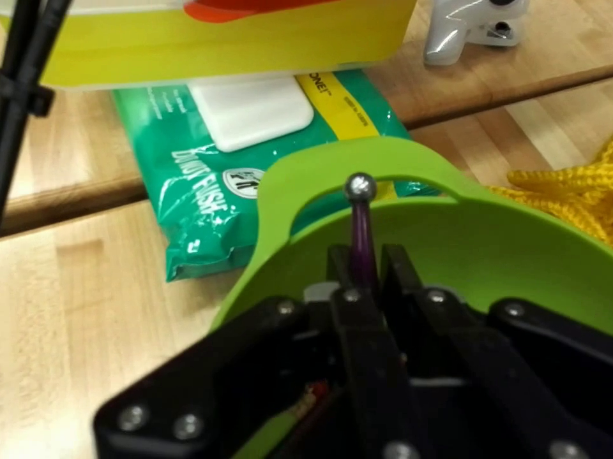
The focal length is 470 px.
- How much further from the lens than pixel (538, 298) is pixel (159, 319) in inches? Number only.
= 1.5
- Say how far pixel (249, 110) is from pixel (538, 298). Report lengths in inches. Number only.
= 7.0
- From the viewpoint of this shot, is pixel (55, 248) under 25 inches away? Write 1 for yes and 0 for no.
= 1
